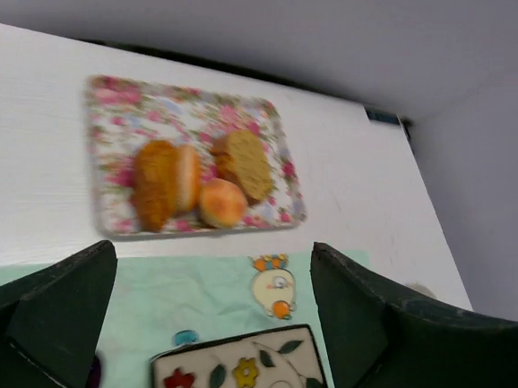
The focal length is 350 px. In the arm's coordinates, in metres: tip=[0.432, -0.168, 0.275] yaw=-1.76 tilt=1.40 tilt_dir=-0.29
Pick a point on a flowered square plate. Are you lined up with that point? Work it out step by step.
Flowered square plate: at (262, 376)
Going straight down, the gripper lands at: (96, 331)
Error right in the picture ≈ 0.188 m
Error up in the picture ≈ -0.036 m
Picture right, in the arm's axes = (cos(yaw), sin(yaw)) = (cos(-1.76), sin(-1.76)) = (-0.188, -0.982)
Picture up, in the arm's axes = (-sin(yaw), cos(yaw)) = (0.982, -0.188)
Move = error right · picture right + error up · picture up = 0.188 · (-0.188, -0.982) + (-0.036) · (0.982, -0.188) = (-0.071, -0.178) m
Target = tip + move = (0.432, -0.168) + (-0.071, -0.178) = (0.361, -0.346) m
Distance to move = √((-0.071)² + (-0.178)²) = 0.192 m
Lined up (within 0.02 m)? 0.192 ≥ 0.02, so no
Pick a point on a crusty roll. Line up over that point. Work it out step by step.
Crusty roll: at (222, 200)
Going straight down, the gripper lands at: (96, 331)
Error right in the picture ≈ 0.110 m
Error up in the picture ≈ 0.152 m
Picture right, in the arm's axes = (cos(yaw), sin(yaw)) = (cos(-1.76), sin(-1.76)) = (-0.188, -0.982)
Picture up, in the arm's axes = (-sin(yaw), cos(yaw)) = (0.982, -0.188)
Move = error right · picture right + error up · picture up = 0.110 · (-0.188, -0.982) + 0.152 · (0.982, -0.188) = (0.129, -0.137) m
Target = tip + move = (0.432, -0.168) + (0.129, -0.137) = (0.561, -0.305) m
Distance to move = √(0.129² + (-0.137)²) = 0.188 m
Lined up to begin with (within 0.02 m)? 0.188 ≥ 0.02, so no
